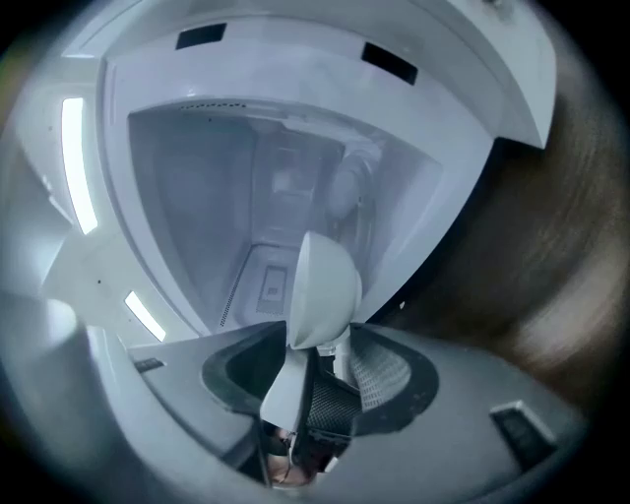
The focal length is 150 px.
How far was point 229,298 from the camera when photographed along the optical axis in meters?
0.25

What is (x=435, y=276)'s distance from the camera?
0.11m

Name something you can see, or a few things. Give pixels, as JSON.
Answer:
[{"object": "white bowl", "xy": [325, 290]}]

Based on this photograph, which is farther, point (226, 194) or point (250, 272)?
point (250, 272)

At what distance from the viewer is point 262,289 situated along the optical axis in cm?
31.7

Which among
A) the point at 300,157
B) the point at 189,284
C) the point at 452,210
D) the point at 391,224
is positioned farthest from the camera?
the point at 300,157

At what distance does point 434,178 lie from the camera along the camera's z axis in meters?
0.07

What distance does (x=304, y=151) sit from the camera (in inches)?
11.07

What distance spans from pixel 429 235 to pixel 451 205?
25 mm

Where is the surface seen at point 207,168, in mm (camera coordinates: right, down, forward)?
(-116, -85, 125)

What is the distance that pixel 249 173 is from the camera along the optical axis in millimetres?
271

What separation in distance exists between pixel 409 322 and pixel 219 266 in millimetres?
261

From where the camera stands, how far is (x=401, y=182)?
0.306ft

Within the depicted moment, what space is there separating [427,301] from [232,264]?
311mm

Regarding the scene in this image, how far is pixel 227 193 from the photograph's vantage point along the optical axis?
0.20 meters

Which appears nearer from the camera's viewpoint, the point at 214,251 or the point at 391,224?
the point at 391,224

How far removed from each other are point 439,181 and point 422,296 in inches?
3.95

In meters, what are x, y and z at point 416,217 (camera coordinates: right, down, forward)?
(0.065, -0.021, 0.085)
